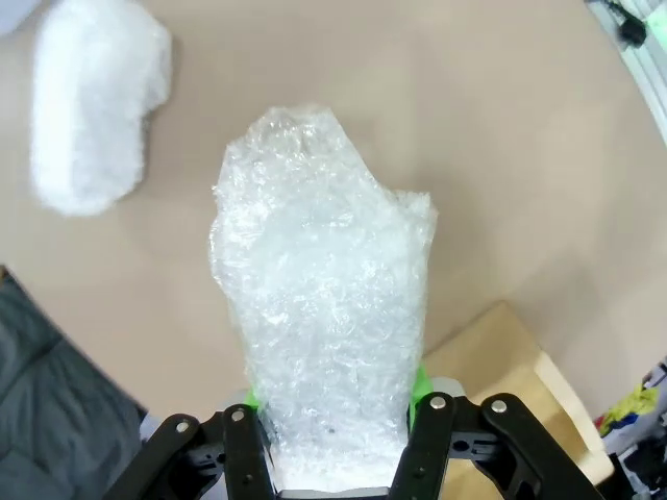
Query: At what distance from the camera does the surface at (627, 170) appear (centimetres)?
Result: 26.7 centimetres.
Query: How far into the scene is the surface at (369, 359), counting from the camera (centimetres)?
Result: 10.5 centimetres.
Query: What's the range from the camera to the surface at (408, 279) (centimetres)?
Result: 10.0 centimetres.
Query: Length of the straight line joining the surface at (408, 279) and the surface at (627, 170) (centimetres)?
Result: 31.0 centimetres.
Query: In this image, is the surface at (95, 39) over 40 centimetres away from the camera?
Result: No.
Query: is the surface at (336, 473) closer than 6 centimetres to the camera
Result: No.
